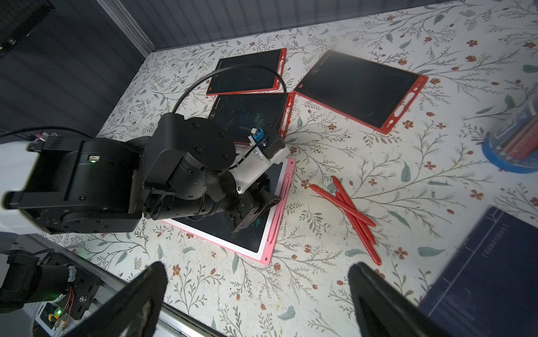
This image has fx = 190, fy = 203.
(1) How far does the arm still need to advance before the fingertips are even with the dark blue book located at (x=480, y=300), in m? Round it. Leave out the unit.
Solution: 0.07
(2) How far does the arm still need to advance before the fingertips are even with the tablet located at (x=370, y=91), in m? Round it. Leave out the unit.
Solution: 0.35
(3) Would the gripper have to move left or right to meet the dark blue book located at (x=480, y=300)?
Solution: right
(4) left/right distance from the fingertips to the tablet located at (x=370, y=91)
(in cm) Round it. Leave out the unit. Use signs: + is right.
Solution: 22
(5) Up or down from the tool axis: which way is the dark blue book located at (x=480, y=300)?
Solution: down
